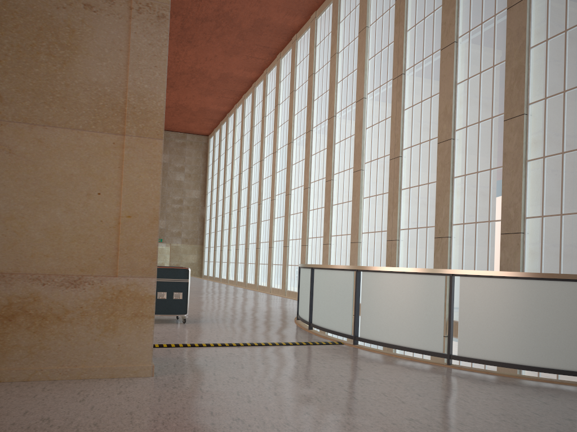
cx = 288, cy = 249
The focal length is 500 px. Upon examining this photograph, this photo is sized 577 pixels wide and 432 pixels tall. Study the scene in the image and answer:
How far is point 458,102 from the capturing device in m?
17.6

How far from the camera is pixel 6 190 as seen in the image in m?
6.76

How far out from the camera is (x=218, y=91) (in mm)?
45793

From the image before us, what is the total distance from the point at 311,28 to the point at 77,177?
2746cm

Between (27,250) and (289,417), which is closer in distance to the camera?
(289,417)

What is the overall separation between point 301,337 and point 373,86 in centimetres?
1563

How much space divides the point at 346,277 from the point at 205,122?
48.3 meters

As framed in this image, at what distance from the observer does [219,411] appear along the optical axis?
576cm

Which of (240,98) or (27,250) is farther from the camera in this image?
(240,98)

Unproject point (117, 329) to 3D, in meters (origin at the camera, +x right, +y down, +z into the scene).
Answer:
(-2.47, 1.17, 7.19)

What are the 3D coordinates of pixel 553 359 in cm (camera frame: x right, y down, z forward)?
(433, 181, 816)

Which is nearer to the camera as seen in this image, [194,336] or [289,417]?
[289,417]

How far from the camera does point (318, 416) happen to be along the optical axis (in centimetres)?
573

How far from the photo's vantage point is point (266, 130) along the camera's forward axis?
39345 millimetres

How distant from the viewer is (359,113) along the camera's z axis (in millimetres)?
24354

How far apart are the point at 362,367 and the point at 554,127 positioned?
957 cm

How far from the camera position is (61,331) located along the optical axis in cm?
694

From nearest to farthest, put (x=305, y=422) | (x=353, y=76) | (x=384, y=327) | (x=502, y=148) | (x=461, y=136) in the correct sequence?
1. (x=305, y=422)
2. (x=384, y=327)
3. (x=502, y=148)
4. (x=461, y=136)
5. (x=353, y=76)

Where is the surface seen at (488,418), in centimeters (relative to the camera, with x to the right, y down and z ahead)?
(238, 202, 592)

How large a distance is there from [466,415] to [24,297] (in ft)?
19.5

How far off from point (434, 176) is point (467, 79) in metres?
3.56

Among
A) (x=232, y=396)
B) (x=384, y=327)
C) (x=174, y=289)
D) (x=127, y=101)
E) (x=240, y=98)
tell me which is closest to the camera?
(x=232, y=396)

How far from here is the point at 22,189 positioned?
22.4 feet
